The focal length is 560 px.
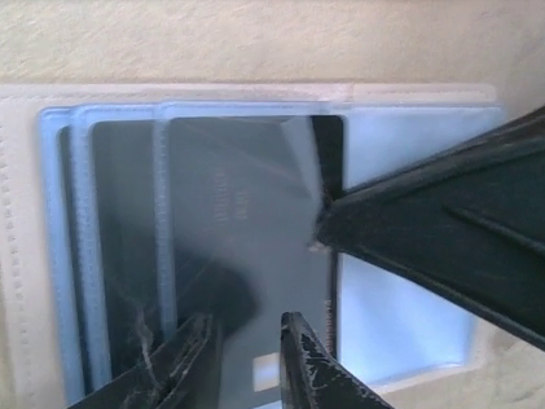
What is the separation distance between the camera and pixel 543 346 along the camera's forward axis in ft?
0.468

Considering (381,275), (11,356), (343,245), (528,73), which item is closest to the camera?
(11,356)

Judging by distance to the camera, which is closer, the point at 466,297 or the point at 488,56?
the point at 466,297

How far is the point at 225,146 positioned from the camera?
0.521 feet

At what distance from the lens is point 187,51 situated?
0.152 m

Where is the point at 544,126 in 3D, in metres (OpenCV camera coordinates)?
(0.070, -0.020, 0.143)

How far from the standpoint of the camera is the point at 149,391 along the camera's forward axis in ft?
0.290

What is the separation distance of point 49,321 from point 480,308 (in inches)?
4.51

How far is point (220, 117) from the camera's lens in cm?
15.7

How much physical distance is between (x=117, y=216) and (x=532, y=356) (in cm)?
18.2

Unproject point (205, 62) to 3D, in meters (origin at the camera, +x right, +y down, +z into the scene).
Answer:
(-0.018, -0.039, 0.155)

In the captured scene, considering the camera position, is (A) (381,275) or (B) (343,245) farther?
(A) (381,275)

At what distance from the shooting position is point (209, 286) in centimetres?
16.1

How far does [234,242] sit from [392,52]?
8.0cm

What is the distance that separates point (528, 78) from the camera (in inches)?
8.21

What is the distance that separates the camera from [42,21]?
136 millimetres

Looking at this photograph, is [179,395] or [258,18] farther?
[258,18]

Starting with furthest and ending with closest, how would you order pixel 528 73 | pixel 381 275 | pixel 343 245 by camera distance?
1. pixel 528 73
2. pixel 381 275
3. pixel 343 245

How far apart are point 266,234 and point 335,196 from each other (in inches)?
1.03

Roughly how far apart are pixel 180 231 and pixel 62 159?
36 mm

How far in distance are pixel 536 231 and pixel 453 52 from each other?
7.5 cm

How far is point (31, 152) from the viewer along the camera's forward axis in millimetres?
138

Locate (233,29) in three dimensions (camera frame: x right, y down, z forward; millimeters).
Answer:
(-11, -49, 157)
